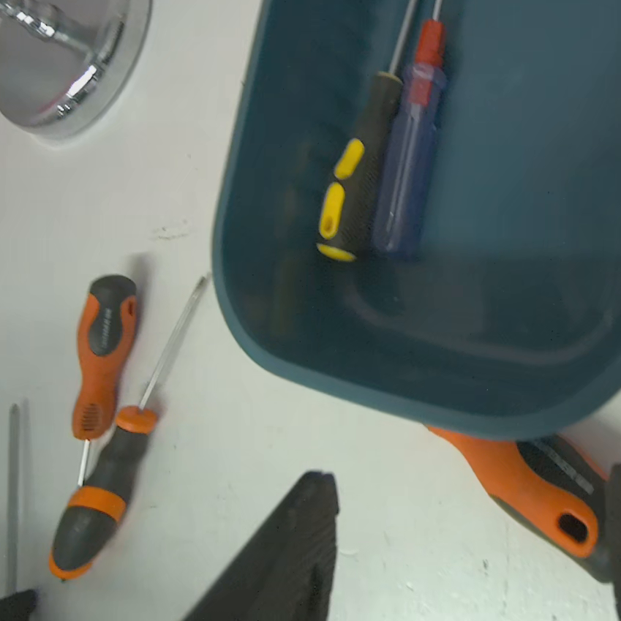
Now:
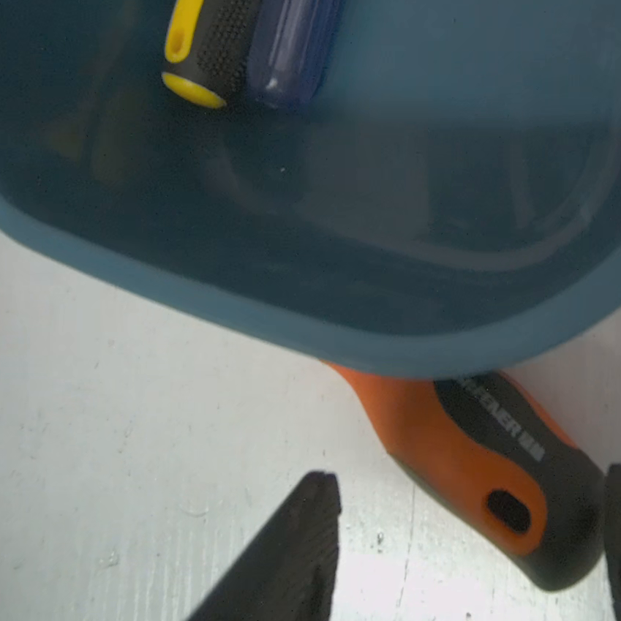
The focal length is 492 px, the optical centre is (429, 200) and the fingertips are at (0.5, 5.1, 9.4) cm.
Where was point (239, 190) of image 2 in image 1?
[366, 315]
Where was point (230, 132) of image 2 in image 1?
[357, 275]
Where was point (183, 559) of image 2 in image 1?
[344, 590]
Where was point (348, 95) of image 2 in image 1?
[437, 245]
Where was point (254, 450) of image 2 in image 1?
[389, 503]
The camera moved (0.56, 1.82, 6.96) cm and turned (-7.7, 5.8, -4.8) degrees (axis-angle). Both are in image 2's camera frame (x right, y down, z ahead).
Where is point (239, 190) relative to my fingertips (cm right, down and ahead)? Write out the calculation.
Match in image 1: (366, 315)
Lens distortion: small
Without the rotation = (366, 315) rotated by (7.7, -5.8, 4.8) degrees = (310, 241)
Parallax in x = 310 - 239 = 71 px
Pixels from centre = 310 - 429 = -119 px
Depth = (focal length * move right - pixels from centre * move ahead) / parallax = (492 * 0.56 - (-119) * 6.96) / 71 = (275.52 - (-828.24)) / 71 = 1103.76 / 71 = 15.5 cm
Right of the camera = (x - centre x) * depth / focal length = (239 - 429) * 15.5 / 492 = -6.0 cm
Down from the camera = (y - centre y) * depth / focal length = (190 - 200) * 15.5 / 492 = -0.3 cm
Offset = (right, down, depth) - fingertips = (-6.0, -0.3, 15.5) - (0.5, 5.1, 9.4) = (-6.5, -5.4, 6.1) cm
Between the fingers? no
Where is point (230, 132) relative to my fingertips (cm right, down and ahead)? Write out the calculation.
Match in image 1: (357, 275)
Lens distortion: small
Without the rotation = (357, 275) rotated by (7.7, -5.8, 4.8) degrees = (303, 201)
Parallax in x = 303 - 230 = 73 px
Pixels from centre = 303 - 429 = -126 px
Depth = (focal length * move right - pixels from centre * move ahead) / parallax = (492 * 0.56 - (-126) * 6.96) / 73 = (275.52 - (-876.96)) / 73 = 1152.48 / 73 = 15.8 cm
Right of the camera = (x - centre x) * depth / focal length = (230 - 429) * 15.8 / 492 = -6.4 cm
Down from the camera = (y - centre y) * depth / focal length = (132 - 200) * 15.8 / 492 = -2.2 cm
Offset = (right, down, depth) - fingertips = (-6.4, -2.2, 15.8) - (0.5, 5.1, 9.4) = (-6.9, -7.3, 6.4) cm
Between the fingers? no
